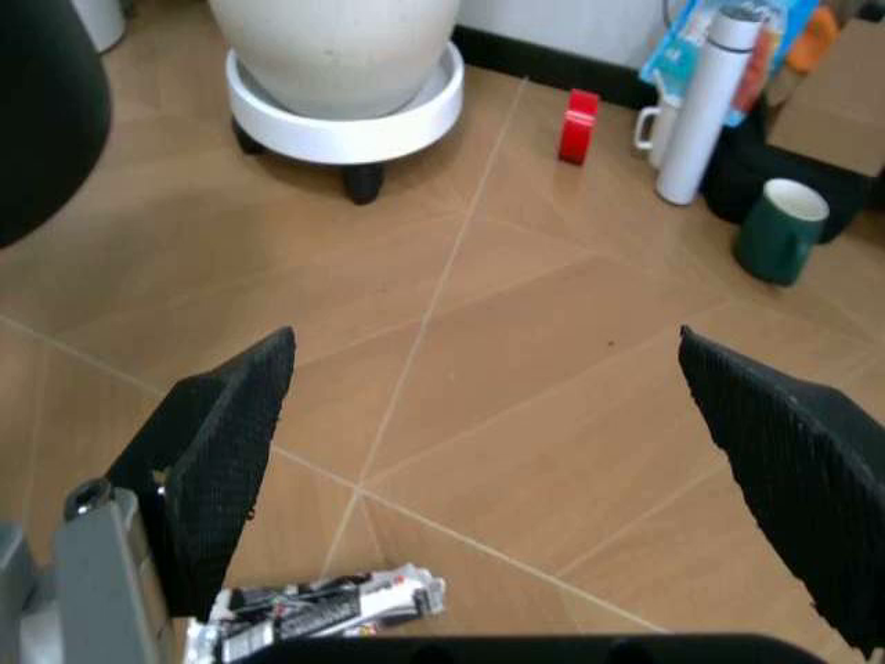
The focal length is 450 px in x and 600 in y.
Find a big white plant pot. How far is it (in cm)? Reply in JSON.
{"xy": [333, 58], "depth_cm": 59.1}
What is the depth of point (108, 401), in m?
0.49
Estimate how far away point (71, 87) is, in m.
0.33
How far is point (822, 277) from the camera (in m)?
0.69
